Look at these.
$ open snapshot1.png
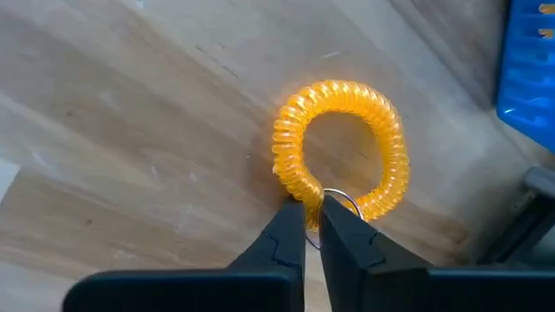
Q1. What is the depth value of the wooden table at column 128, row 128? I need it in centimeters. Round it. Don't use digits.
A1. eight centimetres

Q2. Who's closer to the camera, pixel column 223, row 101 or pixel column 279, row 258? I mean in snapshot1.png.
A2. pixel column 279, row 258

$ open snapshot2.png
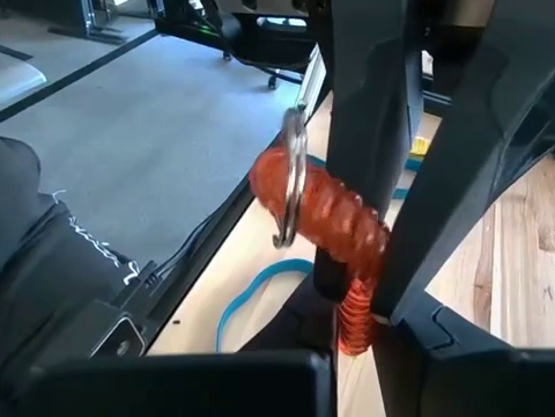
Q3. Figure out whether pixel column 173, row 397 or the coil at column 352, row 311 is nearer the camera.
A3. pixel column 173, row 397

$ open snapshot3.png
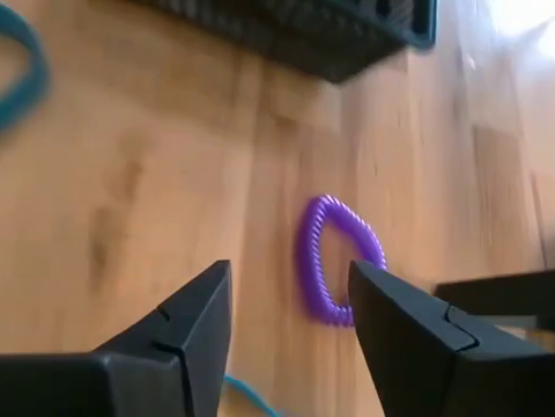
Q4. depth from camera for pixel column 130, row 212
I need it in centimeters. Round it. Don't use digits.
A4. fourteen centimetres

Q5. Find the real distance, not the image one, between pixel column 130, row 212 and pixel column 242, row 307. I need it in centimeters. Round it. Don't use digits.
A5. five centimetres

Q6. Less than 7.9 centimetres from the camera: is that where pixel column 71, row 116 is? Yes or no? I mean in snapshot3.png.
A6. no

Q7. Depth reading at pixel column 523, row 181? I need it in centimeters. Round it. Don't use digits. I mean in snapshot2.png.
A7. forty centimetres

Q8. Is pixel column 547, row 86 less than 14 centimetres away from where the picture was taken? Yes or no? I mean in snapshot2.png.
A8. yes

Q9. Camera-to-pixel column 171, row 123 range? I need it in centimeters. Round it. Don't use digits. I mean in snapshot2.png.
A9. one hundred seventy-five centimetres

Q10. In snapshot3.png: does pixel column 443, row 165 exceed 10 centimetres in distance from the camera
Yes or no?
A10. yes

